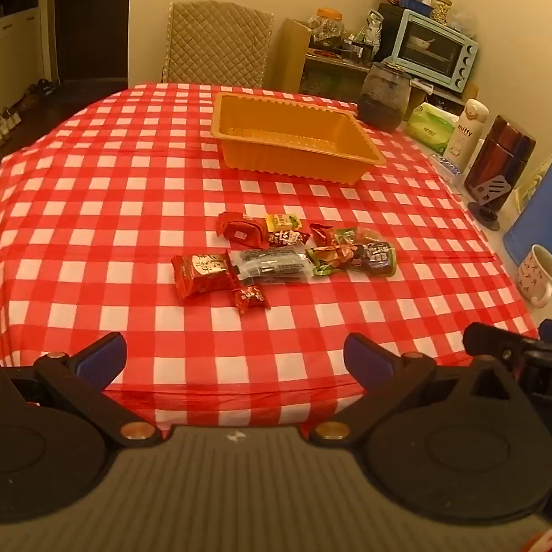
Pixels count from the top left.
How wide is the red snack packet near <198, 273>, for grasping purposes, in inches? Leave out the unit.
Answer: 1.5
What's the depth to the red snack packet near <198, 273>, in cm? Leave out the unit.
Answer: 32.0
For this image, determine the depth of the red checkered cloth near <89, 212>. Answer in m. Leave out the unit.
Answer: 0.403
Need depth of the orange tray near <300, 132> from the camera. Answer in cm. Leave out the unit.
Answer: 61.8
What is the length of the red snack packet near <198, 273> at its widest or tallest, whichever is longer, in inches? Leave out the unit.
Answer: 2.2
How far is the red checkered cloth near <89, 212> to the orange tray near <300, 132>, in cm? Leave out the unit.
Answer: 42.7
